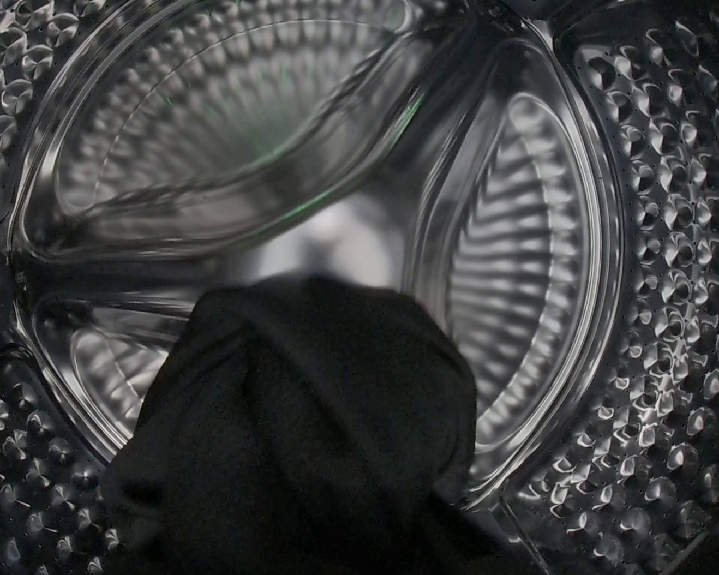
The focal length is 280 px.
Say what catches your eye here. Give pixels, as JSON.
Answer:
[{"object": "steel drum", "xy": [684, 229]}, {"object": "dark garment", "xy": [301, 445]}]

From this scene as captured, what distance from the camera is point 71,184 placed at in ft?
0.45

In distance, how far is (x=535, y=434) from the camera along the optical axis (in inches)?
8.75

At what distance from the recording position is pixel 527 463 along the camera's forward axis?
221 millimetres

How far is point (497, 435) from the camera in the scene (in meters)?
0.21

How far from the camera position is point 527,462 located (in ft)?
0.73

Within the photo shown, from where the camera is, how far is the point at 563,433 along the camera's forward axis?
0.21 metres
